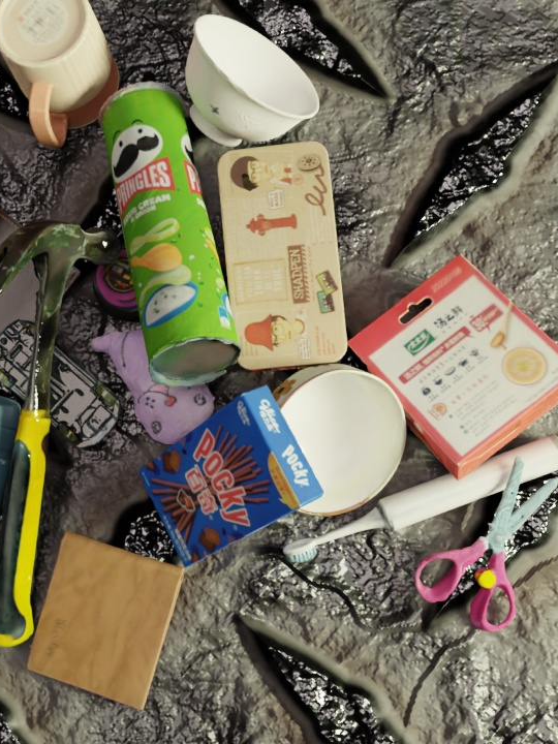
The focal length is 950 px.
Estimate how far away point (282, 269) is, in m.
0.702
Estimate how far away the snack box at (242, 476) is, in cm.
68.5
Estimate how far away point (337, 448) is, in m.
0.676
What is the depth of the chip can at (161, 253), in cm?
72.6
